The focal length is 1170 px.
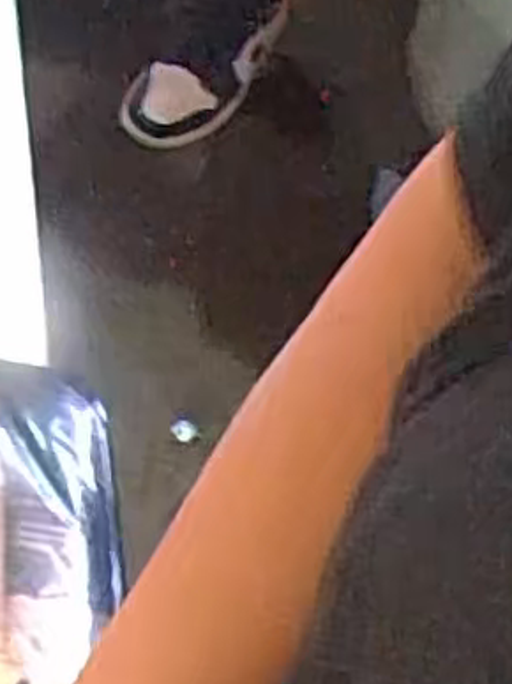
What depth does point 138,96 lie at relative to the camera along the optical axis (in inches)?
47.66

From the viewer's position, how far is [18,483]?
44.8 centimetres

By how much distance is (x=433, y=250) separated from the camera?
11.90 inches

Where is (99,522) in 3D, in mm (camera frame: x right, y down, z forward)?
(-62, 72, 456)

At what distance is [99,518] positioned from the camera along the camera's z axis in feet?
1.50

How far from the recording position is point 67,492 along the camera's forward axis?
457mm

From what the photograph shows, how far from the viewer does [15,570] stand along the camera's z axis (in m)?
0.42

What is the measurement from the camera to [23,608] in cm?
41.2

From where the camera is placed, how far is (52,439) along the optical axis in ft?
1.55

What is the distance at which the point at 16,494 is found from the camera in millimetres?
444
